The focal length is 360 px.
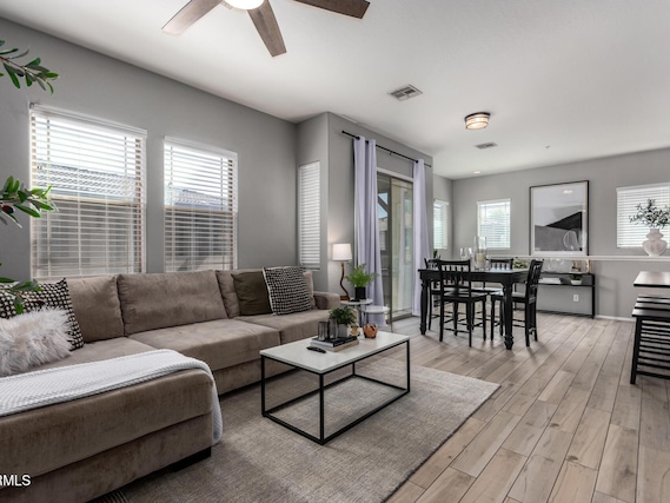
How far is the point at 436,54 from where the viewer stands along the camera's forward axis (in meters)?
3.01

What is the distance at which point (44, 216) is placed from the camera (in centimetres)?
269

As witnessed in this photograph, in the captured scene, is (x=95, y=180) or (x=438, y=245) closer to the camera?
(x=95, y=180)

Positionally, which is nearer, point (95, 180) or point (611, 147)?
point (95, 180)

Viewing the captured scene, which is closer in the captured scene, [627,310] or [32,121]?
[32,121]

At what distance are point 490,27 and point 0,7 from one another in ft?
11.2

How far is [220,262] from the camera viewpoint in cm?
385

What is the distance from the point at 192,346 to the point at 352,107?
10.2ft

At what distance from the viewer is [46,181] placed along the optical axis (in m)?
2.70

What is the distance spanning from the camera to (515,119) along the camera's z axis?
14.5ft

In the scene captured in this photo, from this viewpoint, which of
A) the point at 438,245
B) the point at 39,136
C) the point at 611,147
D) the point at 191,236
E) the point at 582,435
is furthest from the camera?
the point at 438,245

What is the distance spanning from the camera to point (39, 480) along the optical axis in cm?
138

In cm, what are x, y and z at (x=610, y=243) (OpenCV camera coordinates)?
(455, -14, 609)

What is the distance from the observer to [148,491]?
65.3 inches

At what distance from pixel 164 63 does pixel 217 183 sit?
118cm

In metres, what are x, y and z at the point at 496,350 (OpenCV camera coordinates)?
(1.76, 1.09, 4.00)

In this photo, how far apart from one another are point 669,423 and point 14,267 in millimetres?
4561

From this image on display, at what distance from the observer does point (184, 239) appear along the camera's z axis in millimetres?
3537

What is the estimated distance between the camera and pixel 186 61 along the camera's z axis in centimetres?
310

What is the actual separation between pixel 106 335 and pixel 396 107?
3620 mm

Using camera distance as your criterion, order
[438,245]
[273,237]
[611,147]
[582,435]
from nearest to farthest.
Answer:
[582,435]
[273,237]
[611,147]
[438,245]

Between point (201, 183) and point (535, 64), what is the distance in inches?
128

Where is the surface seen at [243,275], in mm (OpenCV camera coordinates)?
(-932, 239, 3607)
